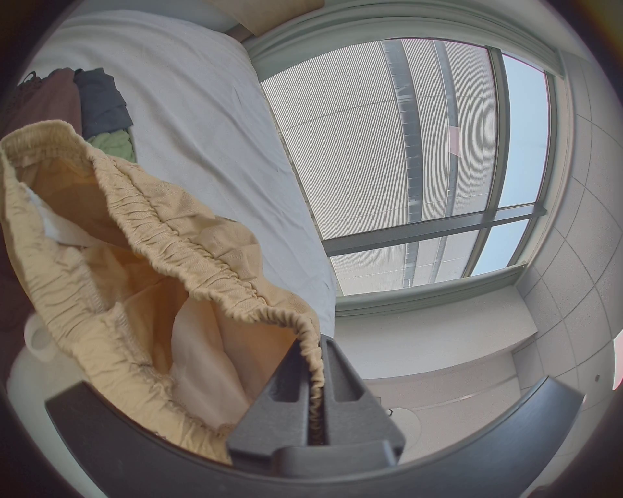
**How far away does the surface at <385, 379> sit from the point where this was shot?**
About 5.2 ft.

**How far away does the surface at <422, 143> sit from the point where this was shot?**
About 3.0 ft.

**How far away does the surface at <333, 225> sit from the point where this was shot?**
About 4.7 ft.

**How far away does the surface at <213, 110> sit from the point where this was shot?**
About 1.2 ft.

